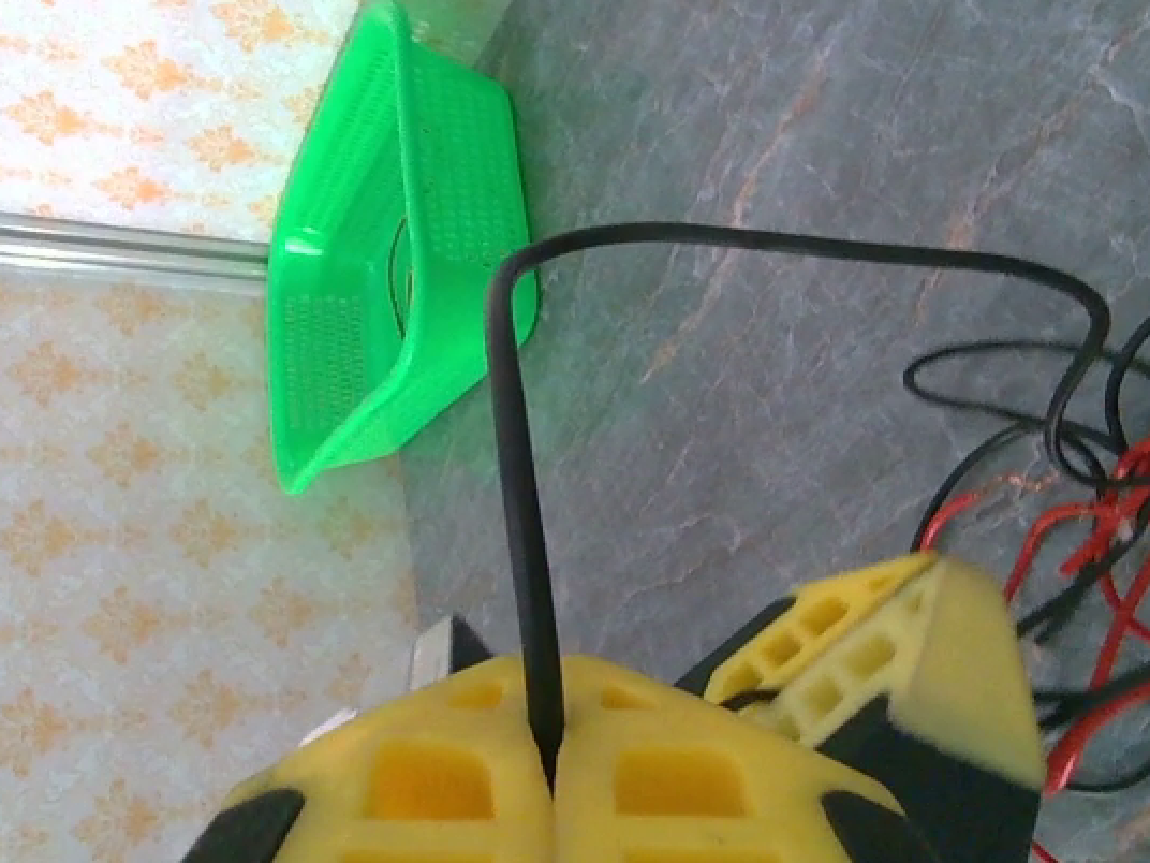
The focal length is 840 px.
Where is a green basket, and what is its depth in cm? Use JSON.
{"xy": [445, 181], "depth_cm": 49.4}
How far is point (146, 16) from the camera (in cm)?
55.7
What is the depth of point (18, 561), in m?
0.64
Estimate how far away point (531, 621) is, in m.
0.08
